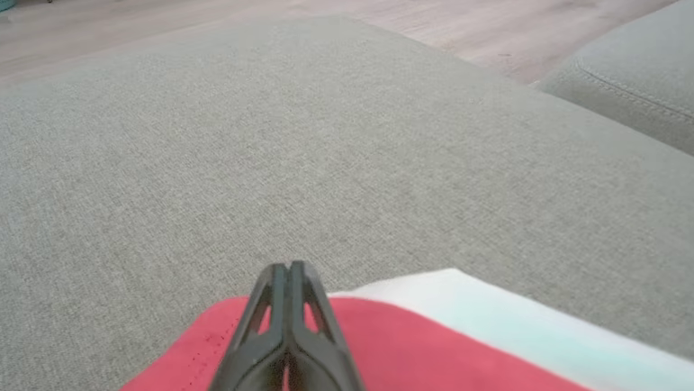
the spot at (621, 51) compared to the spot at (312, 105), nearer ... the spot at (312, 105)
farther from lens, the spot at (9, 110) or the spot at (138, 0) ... the spot at (138, 0)
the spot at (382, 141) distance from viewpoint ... 26.9cm
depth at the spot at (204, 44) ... 40.9cm
